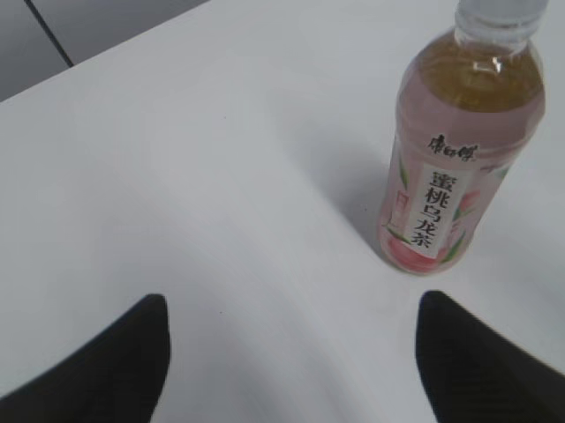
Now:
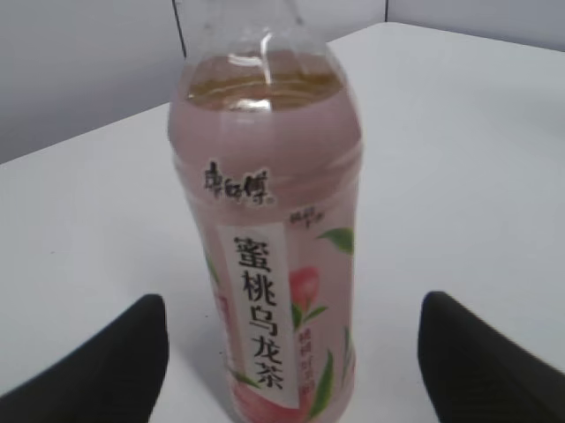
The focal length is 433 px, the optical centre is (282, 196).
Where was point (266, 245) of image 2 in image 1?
[456, 179]
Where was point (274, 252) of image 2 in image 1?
[460, 183]
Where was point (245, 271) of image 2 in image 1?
[432, 188]
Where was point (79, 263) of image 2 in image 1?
[247, 127]
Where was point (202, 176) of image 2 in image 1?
[428, 139]
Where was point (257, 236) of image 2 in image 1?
[452, 174]
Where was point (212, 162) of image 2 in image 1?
[441, 135]
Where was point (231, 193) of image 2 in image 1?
[448, 153]
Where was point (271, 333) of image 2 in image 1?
[434, 220]
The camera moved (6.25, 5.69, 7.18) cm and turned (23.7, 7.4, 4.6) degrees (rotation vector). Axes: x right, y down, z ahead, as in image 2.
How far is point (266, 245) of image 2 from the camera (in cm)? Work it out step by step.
Match in image 1: (456, 179)
Lens distortion: small
Without the rotation = (456, 179) rotated by (-23.7, -7.4, -4.6) degrees = (408, 350)
Shift in x = 408 - 266 = 142 px
Pixels from centre = 408 - 282 = 126 px
Depth = (focal length * move right - pixels from centre * move ahead) / shift = (433 * 6.25 - 126 * 7.18) / 142 = (2706.25 - 904.68) / 142 = 1801.57 / 142 = 12.7 cm
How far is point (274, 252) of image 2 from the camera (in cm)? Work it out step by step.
Match in image 1: (460, 183)
Lens distortion: small
Without the rotation = (460, 183) rotated by (-23.7, -7.4, -4.6) degrees = (412, 354)
Shift in x = 412 - 274 = 138 px
Pixels from centre = 412 - 282 = 130 px
Depth = (focal length * move right - pixels from centre * move ahead) / shift = (433 * 6.25 - 130 * 7.18) / 138 = (2706.25 - 933.4) / 138 = 1772.85 / 138 = 12.8 cm
